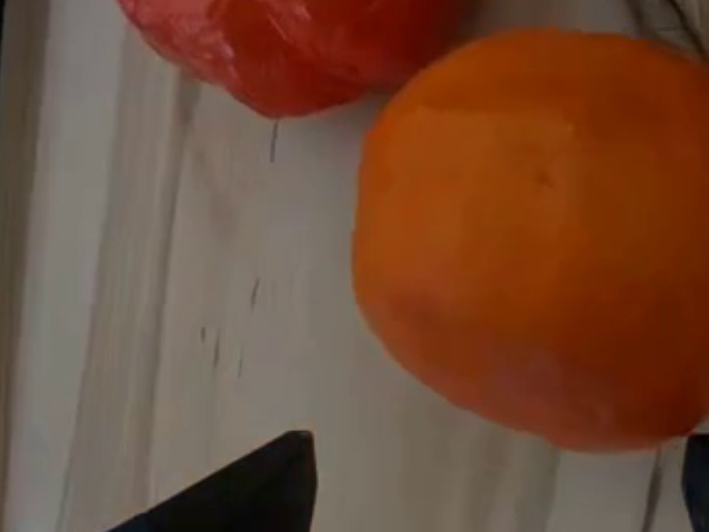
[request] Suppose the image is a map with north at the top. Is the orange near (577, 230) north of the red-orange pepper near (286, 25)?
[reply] no
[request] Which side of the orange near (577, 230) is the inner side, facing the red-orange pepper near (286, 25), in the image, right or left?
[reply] left
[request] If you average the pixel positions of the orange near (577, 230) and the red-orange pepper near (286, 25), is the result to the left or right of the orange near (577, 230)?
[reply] left
